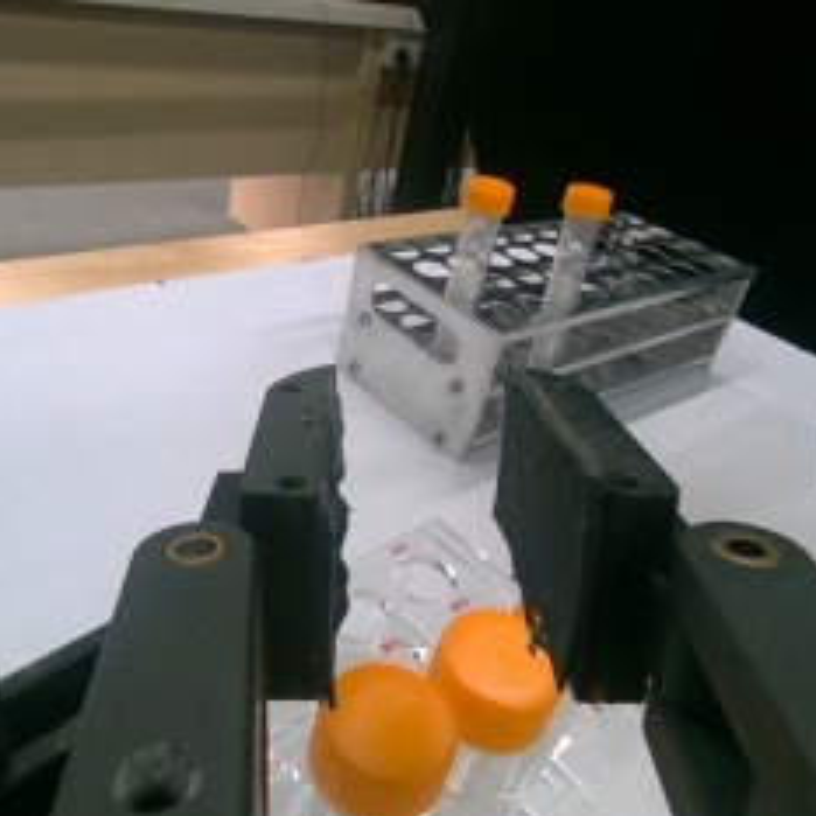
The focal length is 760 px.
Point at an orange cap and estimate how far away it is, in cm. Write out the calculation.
Pixel: (383, 751)
Opposite edges: (319, 714), (445, 776)
Size in pixels = √((445 - 319)² + (776 - 714)²) = 140 px
Physical size ≈ 1.9 cm
Depth = focal length · physical size / size in pixels = 760 · 1.9 / 140 = 10.3 cm
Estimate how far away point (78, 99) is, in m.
1.50
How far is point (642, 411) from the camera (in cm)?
44.8
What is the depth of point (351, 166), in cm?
191.6
